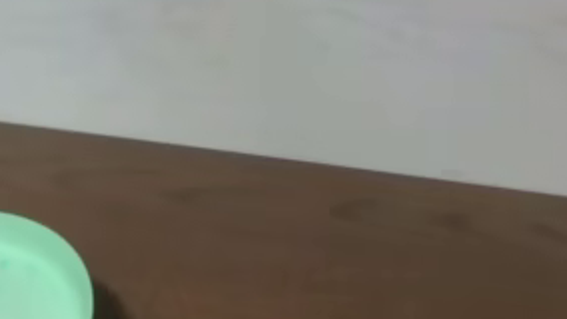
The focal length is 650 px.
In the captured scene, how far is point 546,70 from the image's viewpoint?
56.4cm

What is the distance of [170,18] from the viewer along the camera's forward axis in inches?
22.93

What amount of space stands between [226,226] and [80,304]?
180 millimetres

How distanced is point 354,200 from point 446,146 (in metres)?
0.104

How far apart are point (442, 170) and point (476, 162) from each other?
0.098 ft

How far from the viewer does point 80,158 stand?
582 millimetres

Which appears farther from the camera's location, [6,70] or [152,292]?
[6,70]

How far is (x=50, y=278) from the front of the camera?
343 mm

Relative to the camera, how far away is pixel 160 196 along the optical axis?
0.528m

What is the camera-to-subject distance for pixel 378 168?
2.018ft

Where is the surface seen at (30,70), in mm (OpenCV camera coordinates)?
(-243, -85, 616)

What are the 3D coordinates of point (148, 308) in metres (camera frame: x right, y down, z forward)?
(-0.084, 0.093, 0.392)

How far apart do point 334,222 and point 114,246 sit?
0.569 feet

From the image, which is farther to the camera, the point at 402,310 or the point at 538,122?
the point at 538,122

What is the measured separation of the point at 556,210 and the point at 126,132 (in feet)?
1.304

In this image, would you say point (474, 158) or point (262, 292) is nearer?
point (262, 292)

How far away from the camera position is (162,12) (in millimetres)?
581

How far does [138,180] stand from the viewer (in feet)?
1.808

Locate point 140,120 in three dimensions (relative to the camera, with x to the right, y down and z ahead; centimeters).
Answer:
(-13.8, -3.7, 62.4)

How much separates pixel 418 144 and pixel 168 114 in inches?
9.14

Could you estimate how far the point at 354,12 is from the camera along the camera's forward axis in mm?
563
